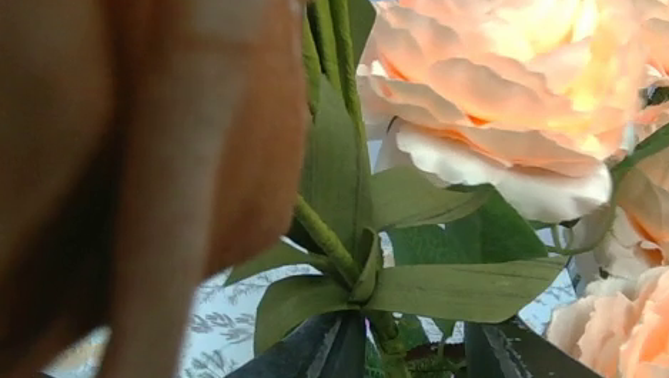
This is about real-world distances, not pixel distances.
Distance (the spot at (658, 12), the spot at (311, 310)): 12.5cm
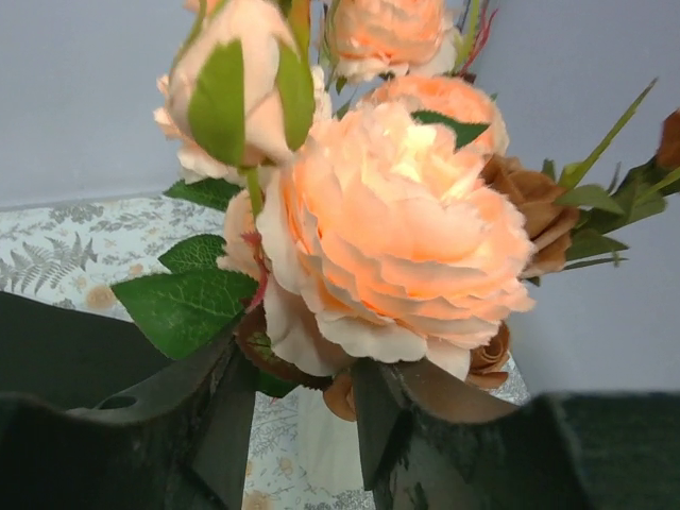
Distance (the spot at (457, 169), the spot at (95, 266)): 61.8cm
